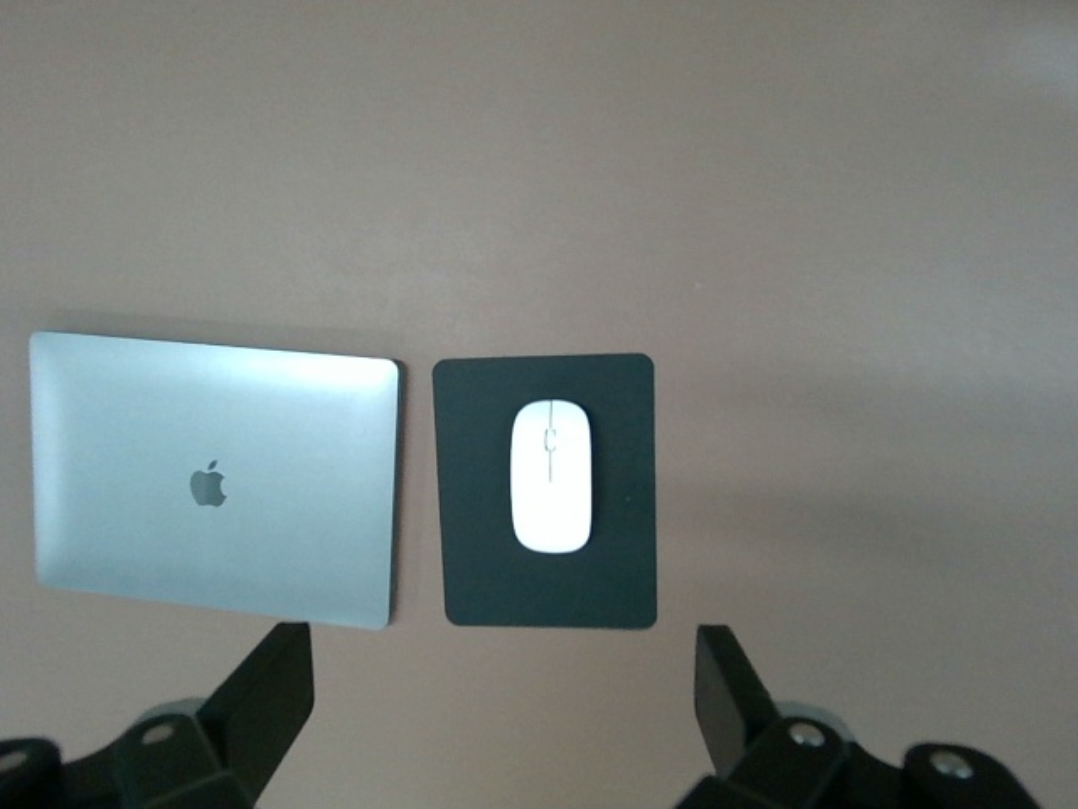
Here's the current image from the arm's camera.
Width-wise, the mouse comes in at 5.8 centimetres.
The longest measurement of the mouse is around 11.4 centimetres.
